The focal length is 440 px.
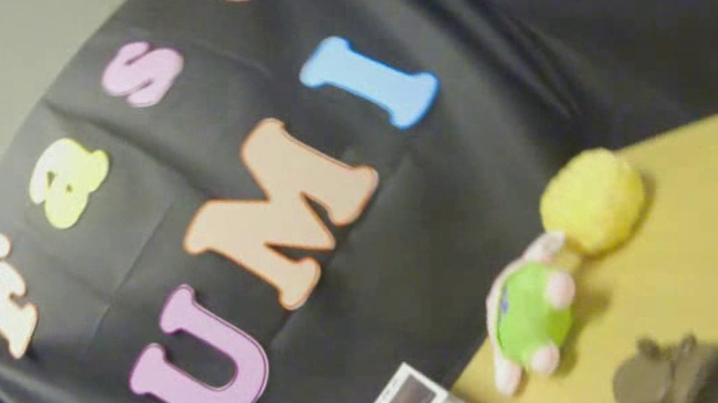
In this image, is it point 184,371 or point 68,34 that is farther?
point 68,34

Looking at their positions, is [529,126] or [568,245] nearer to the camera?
[568,245]

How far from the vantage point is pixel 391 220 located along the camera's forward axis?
94.7 cm

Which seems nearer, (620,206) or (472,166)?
(620,206)

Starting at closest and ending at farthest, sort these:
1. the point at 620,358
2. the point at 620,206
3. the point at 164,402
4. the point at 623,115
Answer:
the point at 620,358, the point at 620,206, the point at 164,402, the point at 623,115

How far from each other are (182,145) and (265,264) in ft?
1.288

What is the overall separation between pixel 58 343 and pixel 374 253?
2.733 ft

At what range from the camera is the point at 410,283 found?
0.911 meters

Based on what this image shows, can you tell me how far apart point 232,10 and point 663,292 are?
1.198 metres

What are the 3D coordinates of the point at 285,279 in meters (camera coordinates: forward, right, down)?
(0.917, -0.156, 0.189)

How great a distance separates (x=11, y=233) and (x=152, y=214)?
471 millimetres

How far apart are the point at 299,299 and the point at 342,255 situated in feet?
0.467

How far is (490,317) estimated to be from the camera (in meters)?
0.568

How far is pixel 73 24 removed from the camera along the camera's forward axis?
1.097 meters

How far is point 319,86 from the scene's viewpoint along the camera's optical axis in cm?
102.9

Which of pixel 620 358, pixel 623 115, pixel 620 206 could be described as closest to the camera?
pixel 620 358

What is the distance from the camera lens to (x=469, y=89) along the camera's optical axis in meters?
0.986

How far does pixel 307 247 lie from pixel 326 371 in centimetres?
31.3

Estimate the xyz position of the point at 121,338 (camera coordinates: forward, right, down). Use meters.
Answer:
(0.879, -0.562, 0.342)

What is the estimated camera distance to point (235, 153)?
985 mm

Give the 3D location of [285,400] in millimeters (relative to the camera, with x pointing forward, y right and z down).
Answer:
(848, -155, 491)

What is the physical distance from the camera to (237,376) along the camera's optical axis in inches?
33.88

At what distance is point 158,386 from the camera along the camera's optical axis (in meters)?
0.848
